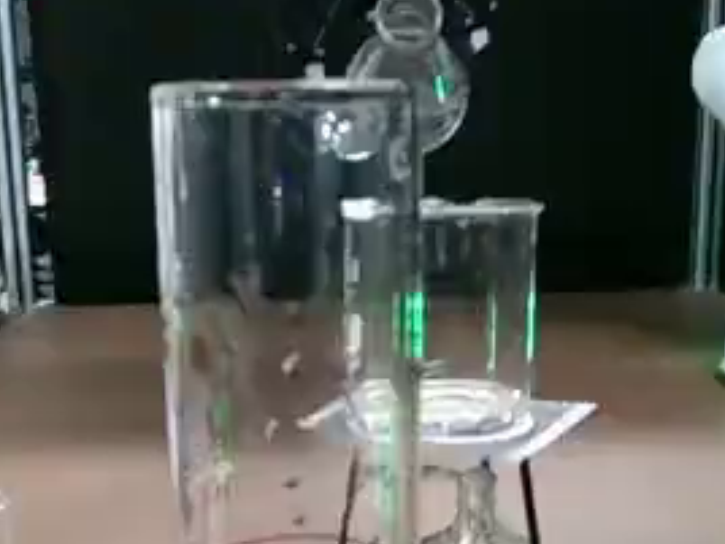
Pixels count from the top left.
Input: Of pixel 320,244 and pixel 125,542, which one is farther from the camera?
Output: pixel 125,542
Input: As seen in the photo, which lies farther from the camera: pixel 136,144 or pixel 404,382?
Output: pixel 136,144
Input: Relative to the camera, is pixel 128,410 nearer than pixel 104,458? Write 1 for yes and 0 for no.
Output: 0
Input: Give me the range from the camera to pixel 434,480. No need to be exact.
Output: 62 cm
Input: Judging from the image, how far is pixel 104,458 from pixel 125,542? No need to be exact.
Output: 21 cm
